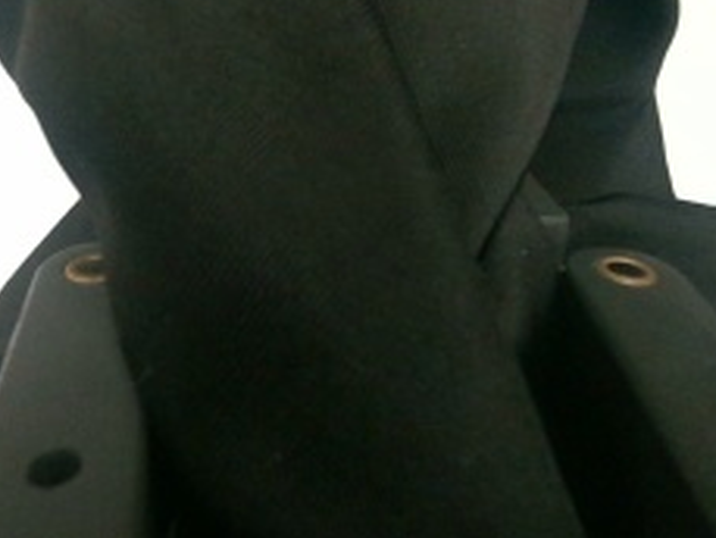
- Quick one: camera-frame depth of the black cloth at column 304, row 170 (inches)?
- 2.3 inches
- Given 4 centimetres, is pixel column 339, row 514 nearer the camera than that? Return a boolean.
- False
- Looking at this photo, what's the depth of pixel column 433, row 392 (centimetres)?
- 5.8 centimetres
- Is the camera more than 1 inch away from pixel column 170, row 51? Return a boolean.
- True
